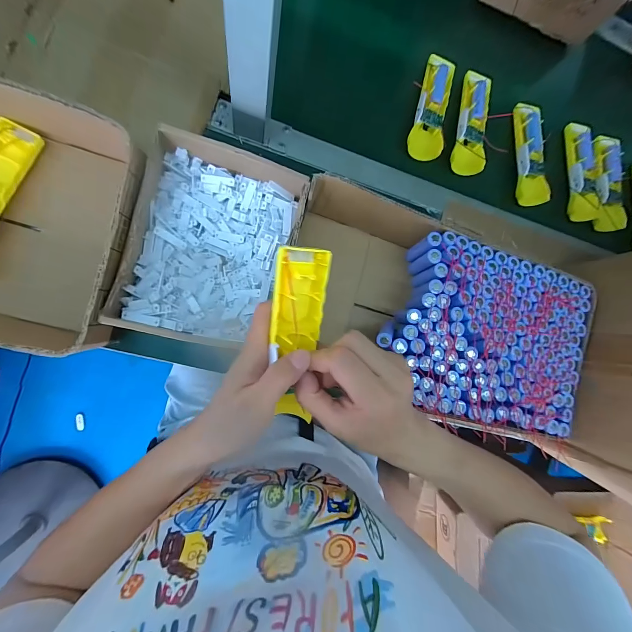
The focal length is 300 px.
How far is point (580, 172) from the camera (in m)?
0.486
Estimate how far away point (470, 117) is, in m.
0.451
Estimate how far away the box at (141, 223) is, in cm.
34.5
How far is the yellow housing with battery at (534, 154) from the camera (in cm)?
48.2
